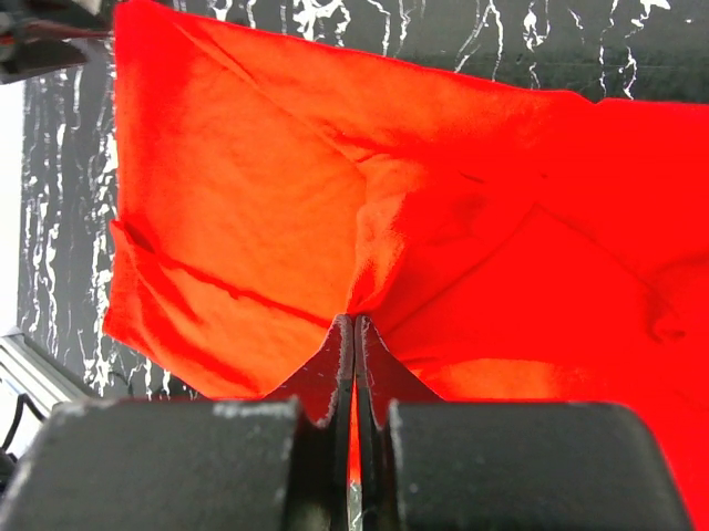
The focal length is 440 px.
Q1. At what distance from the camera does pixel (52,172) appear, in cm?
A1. approximately 55.9 cm

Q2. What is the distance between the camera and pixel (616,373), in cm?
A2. approximately 22.1 cm

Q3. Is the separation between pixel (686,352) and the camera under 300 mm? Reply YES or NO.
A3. YES

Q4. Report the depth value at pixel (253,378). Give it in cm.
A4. approximately 36.8 cm

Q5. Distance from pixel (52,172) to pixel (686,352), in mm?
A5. approximately 680 mm

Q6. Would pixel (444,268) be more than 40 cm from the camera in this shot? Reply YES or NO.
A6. NO

